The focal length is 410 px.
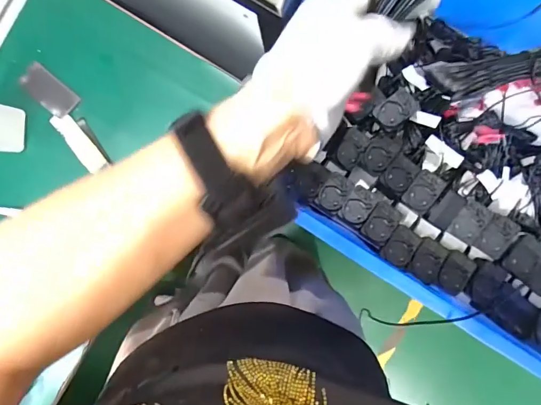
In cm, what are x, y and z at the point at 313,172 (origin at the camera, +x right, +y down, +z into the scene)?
(6.5, -4.4, 61.1)

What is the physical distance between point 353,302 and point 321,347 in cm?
108.9

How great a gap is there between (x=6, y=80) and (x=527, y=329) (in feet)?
2.58

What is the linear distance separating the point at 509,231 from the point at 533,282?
0.09m

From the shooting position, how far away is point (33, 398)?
535 mm

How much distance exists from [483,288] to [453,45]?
36.6cm

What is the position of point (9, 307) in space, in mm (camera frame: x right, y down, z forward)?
(-134, 54, 210)

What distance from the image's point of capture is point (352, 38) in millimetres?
229

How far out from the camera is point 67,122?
51.0 cm

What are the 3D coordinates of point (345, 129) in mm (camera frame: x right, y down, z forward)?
(113, -110, 612)

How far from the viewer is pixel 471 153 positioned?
620 mm

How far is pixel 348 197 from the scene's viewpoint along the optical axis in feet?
2.00

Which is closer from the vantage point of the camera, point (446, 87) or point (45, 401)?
point (446, 87)

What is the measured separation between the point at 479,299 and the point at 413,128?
26.4cm

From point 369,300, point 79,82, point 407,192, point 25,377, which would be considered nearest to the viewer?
point 25,377

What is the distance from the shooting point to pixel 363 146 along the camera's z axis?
0.60 metres

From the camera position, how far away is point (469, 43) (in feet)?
1.97

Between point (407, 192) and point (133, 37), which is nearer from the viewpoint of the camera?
point (133, 37)

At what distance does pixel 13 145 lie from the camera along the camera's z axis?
49.8cm

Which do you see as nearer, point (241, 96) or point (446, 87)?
point (241, 96)

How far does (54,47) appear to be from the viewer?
1.694 ft

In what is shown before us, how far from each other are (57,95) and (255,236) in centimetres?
78.6

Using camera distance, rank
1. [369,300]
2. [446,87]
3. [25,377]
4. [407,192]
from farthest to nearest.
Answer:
[369,300] → [407,192] → [446,87] → [25,377]
